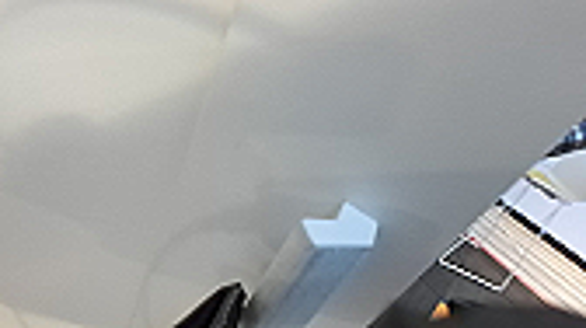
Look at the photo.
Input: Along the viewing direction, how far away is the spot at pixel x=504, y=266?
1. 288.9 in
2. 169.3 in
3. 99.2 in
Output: 3.
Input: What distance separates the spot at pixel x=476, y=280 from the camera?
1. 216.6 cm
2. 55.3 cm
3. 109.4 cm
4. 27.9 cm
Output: 1.
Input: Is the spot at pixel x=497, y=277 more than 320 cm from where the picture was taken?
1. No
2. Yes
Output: 1.
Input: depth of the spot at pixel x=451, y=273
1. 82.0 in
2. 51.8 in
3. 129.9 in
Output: 1.
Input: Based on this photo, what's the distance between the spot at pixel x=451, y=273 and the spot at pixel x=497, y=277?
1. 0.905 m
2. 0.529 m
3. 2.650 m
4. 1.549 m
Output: 2.
